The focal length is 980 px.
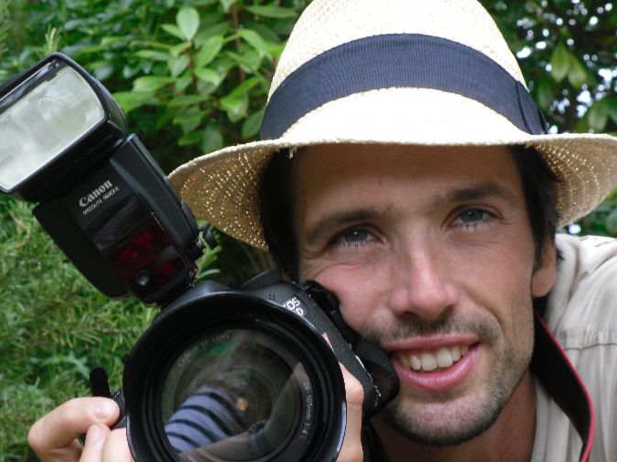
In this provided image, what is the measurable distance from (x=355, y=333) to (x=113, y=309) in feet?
1.69

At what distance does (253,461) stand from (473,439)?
0.47m

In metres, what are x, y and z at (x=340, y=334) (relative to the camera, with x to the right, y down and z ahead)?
(0.05, 0.15, 1.39)

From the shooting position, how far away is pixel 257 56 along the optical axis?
6.73 ft

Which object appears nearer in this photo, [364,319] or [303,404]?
[303,404]

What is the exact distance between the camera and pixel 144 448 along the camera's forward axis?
119 centimetres

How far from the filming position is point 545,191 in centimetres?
165

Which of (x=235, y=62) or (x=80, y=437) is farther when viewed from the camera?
(x=235, y=62)

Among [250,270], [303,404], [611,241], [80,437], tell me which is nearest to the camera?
[303,404]

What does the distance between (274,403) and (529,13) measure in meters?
1.49

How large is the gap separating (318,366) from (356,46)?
548mm

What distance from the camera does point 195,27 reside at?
200cm

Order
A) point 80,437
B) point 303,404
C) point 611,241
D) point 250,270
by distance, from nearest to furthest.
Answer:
point 303,404
point 80,437
point 611,241
point 250,270

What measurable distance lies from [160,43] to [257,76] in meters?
0.27

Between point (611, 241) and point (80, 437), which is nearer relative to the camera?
point (80, 437)

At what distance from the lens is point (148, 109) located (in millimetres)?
2339

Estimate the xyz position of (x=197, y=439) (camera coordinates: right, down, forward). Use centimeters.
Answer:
(-14, 26, 123)

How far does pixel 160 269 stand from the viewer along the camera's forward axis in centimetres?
127

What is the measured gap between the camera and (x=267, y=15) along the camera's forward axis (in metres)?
2.16

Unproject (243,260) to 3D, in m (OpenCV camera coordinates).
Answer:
(-0.16, 0.07, 2.43)

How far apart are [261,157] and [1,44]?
0.47 meters

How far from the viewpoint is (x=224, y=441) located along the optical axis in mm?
1238

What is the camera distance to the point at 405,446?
1.69 metres
